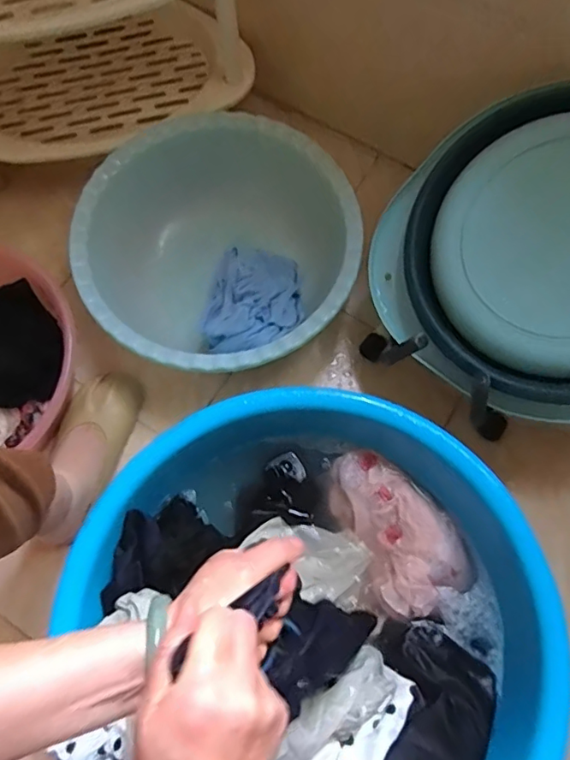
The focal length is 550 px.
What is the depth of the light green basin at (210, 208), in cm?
78.0
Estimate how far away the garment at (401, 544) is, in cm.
64.2
